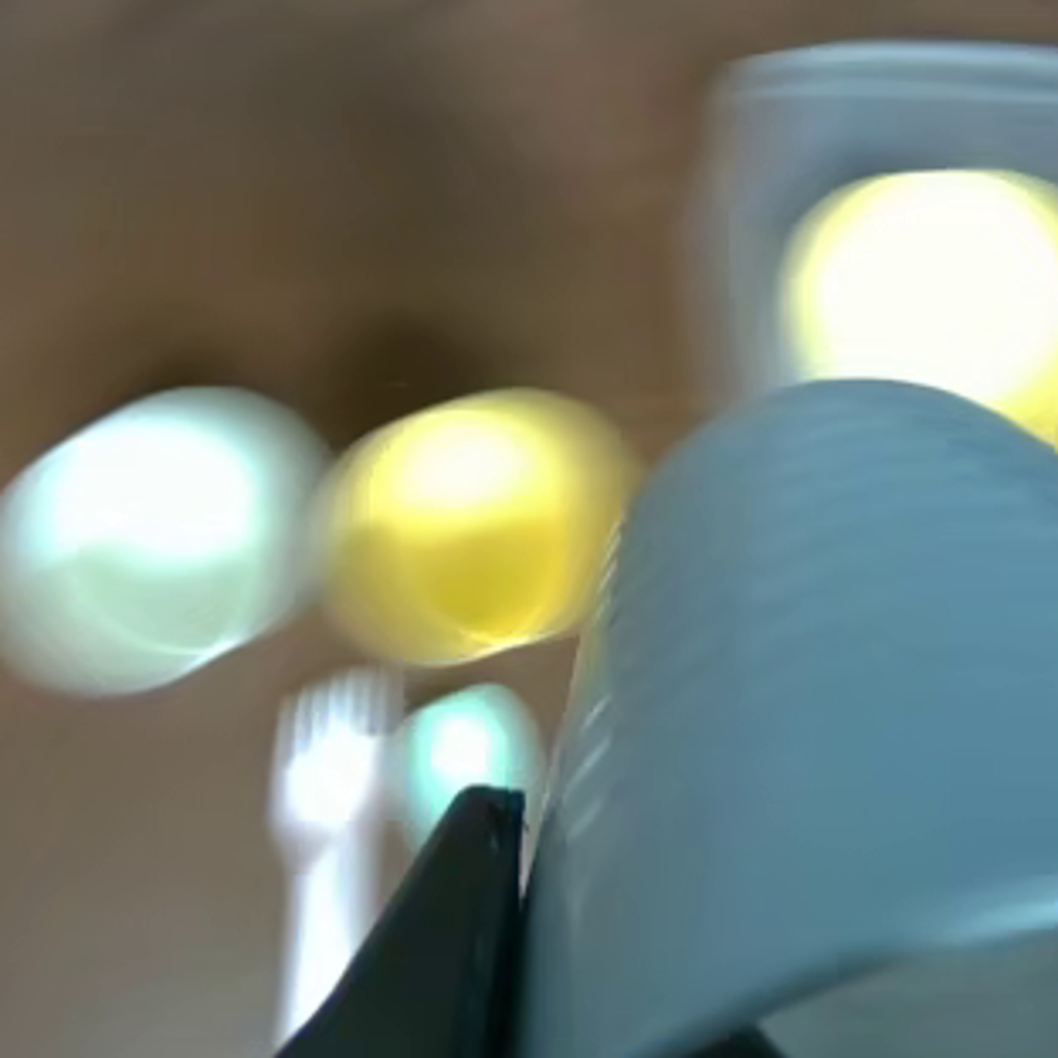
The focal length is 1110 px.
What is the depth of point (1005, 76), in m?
0.528
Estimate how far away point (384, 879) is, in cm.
37.7
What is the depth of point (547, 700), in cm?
40.4
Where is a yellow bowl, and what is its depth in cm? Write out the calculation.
Position in the image: (479, 490)
Endpoints: (447, 406), (507, 646)
Size in the image = sqrt((507 - 447)^2 + (646 - 406)^2) = 247 px
Physical size: about 7.7 cm
Depth = focal length * physical size / size in the image = 1110 * 7.7 / 247 = 34.6 cm
